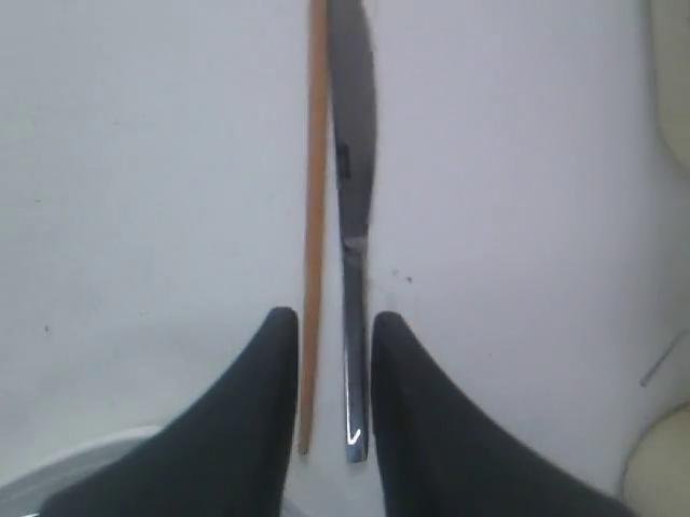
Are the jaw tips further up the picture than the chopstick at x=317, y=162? no
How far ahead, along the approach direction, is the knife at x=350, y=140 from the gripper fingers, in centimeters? 10.7 cm
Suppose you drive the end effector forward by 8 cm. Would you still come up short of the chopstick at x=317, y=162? yes
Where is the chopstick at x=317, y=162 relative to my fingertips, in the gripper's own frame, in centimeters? 0.8 cm left, then 2.6 cm up, then 10.2 cm forward
